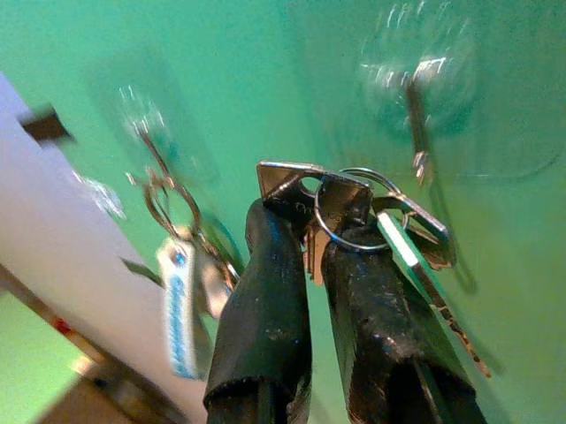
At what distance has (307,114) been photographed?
4.15 inches

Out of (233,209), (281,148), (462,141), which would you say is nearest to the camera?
(462,141)

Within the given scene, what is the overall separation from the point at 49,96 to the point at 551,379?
0.240m

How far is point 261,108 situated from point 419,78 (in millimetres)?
48

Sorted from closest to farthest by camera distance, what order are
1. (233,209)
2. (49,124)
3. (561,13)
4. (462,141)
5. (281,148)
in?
(561,13), (462,141), (281,148), (233,209), (49,124)

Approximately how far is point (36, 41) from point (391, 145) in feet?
0.493

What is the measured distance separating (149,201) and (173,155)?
0.089ft

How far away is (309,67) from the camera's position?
3.77 inches

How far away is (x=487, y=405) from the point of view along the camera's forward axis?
0.485 ft

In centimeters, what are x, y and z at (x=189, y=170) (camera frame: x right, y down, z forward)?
(-3.9, -1.6, 15.1)

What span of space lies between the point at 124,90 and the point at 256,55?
6.6cm

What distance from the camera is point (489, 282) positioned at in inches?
4.44

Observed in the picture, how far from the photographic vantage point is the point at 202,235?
0.541 feet

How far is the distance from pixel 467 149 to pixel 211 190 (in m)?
0.099

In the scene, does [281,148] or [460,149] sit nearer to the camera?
[460,149]

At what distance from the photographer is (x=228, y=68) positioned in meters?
0.108

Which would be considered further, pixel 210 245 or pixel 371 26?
pixel 210 245

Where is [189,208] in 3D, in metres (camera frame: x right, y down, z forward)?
(-0.042, 0.001, 0.160)

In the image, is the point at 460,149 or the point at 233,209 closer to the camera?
the point at 460,149

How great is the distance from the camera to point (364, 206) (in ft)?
0.301

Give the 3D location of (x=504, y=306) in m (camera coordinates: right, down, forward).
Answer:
(0.073, 0.033, 0.116)

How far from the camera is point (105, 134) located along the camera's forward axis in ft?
0.547

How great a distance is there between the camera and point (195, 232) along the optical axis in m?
0.162
